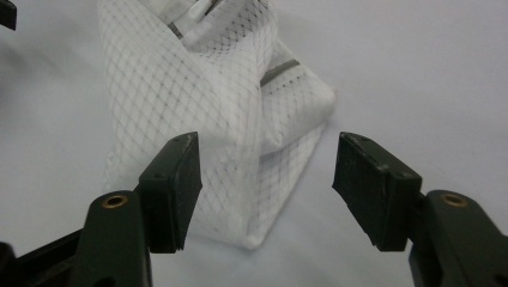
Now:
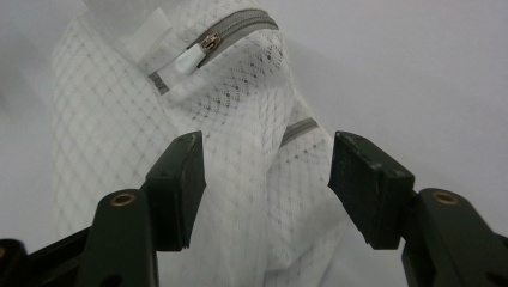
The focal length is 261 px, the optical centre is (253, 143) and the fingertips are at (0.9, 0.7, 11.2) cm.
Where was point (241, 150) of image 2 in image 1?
[241, 83]
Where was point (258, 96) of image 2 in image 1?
[251, 37]
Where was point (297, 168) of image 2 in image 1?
[286, 95]
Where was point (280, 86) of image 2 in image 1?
[268, 24]
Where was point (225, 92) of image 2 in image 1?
[227, 35]
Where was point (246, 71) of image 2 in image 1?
[242, 15]
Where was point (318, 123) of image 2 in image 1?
[299, 62]
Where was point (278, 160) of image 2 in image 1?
[270, 89]
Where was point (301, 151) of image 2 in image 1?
[287, 81]
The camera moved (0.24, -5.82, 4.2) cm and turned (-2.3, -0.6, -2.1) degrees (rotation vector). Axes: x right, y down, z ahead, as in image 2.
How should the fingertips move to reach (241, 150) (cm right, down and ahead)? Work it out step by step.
Match in image 1: (241, 83)
Lens distortion: small
With the camera's turn undone = (241, 83) rotated by (2.3, 0.6, 2.1) degrees = (246, 72)
Parallax in y = 72 - 150 = -78 px
Pixels from centre = 72 - 143 = -71 px
Depth = (focal length * move down - pixels from centre * move ahead) / parallax = (261 * (-5.82) - (-71) * 4.2) / (-78) = (-1519.02 - (-298.2)) / (-78) = -1220.82 / (-78) = 15.7 cm
Right of the camera = (x - centre x) * depth / focal length = (241 - 253) * 15.7 / 261 = -0.7 cm
Down from the camera = (y - centre y) * depth / focal length = (150 - 143) * 15.7 / 261 = 0.4 cm
Offset = (right, down, depth) - fingertips = (-0.7, 0.4, 15.7) - (0.9, 0.7, 11.2) = (-1.6, -0.3, 4.5) cm
Between the fingers? no
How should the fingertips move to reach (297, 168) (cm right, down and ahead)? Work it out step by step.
Match in image 1: (286, 95)
Lens distortion: small
With the camera's turn undone = (286, 95) rotated by (2.3, 0.6, 2.1) degrees = (291, 85)
Parallax in y = 85 - 168 = -83 px
Pixels from centre = 85 - 143 = -58 px
Depth = (focal length * move down - pixels from centre * move ahead) / parallax = (261 * (-5.82) - (-58) * 4.2) / (-83) = (-1519.02 - (-243.6)) / (-83) = -1275.42 / (-83) = 15.4 cm
Right of the camera = (x - centre x) * depth / focal length = (297 - 253) * 15.4 / 261 = 2.6 cm
Down from the camera = (y - centre y) * depth / focal length = (168 - 143) * 15.4 / 261 = 1.5 cm
Offset = (right, down, depth) - fingertips = (2.6, 1.5, 15.4) - (0.9, 0.7, 11.2) = (1.7, 0.8, 4.2) cm
Between the fingers? no
